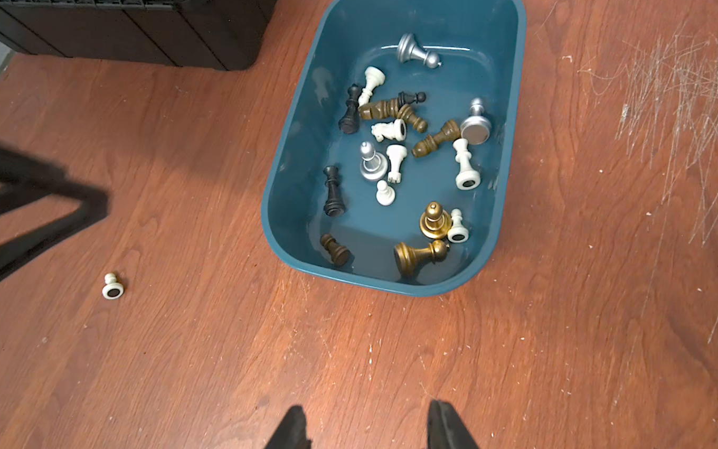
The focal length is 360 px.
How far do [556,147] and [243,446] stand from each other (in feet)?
1.086

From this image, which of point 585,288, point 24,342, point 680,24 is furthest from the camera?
point 24,342

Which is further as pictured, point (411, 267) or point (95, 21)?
point (95, 21)

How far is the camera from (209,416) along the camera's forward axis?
288 mm

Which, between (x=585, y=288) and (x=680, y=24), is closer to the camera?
(x=585, y=288)

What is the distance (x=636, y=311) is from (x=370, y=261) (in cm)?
19.2

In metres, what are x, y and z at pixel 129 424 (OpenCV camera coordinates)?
(-0.190, 0.155, 0.304)

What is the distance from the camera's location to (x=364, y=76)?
35.1 centimetres

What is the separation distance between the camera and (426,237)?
285 millimetres

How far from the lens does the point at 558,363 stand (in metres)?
0.236

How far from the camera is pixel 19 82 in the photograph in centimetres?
50.4

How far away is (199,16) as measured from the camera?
0.333 metres

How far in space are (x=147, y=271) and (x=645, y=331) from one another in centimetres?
41.2

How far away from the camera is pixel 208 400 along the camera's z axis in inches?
11.53

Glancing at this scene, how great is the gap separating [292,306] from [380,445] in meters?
0.119

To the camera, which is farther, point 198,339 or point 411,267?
point 198,339

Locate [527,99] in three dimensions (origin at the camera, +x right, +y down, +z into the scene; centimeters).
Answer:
(14.8, -10.3, 30.5)

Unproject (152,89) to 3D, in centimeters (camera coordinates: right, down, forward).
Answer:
(-24.3, -14.9, 43.4)

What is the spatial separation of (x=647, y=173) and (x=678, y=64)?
10.0 cm

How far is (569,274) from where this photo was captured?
9.91 inches

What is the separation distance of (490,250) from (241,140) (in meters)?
0.276

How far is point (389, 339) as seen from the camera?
270 millimetres

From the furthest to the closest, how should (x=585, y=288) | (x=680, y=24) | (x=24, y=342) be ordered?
(x=24, y=342) → (x=680, y=24) → (x=585, y=288)
